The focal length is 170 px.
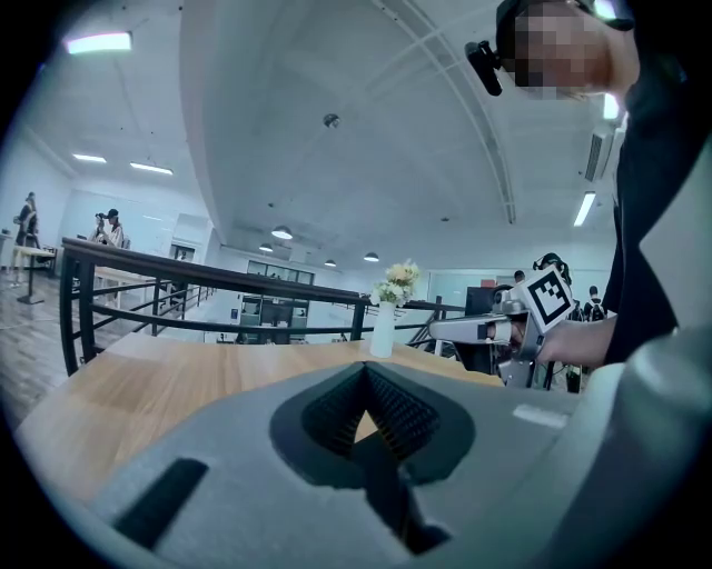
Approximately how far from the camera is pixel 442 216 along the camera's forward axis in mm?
3828

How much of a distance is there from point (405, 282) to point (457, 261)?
5161 millimetres

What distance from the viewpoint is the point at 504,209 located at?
2.990 meters

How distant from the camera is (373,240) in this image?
555.4 centimetres

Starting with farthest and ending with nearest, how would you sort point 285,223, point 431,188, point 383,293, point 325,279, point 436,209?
1. point 325,279
2. point 285,223
3. point 436,209
4. point 431,188
5. point 383,293

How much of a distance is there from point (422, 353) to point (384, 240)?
4.995m

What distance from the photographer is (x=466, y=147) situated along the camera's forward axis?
1.977 meters

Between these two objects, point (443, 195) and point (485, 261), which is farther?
point (485, 261)

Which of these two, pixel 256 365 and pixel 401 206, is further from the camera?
pixel 401 206

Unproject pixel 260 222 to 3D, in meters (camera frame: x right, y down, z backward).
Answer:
(-3.285, -1.921, -4.878)

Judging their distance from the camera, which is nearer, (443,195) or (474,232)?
(443,195)

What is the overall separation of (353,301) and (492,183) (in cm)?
362.2

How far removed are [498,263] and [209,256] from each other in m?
8.256

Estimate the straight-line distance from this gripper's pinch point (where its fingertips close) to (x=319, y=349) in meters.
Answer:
0.634

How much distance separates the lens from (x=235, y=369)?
362 millimetres

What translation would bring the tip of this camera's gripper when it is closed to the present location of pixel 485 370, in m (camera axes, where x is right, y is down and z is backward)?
(0.177, 0.080, -0.088)

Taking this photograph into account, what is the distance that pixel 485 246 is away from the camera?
4066mm

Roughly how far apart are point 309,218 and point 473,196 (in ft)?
13.742

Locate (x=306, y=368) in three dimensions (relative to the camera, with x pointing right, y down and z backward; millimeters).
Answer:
(-172, 276, -480)

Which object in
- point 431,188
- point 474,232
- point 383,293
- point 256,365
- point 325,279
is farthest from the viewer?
point 325,279

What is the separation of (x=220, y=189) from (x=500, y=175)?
528.0 centimetres

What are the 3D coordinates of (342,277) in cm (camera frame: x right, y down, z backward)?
(-80.6, -16.6, -712.0)

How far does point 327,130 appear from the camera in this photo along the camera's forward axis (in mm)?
2053

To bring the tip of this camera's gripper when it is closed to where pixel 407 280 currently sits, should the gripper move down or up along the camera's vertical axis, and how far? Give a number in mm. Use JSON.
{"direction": "up", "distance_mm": 56}

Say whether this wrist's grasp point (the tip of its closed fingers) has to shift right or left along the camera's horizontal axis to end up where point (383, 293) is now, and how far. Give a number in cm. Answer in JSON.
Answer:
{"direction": "right", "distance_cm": 8.3}

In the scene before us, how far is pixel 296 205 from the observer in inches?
157.49

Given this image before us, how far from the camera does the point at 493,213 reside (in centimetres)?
330.2
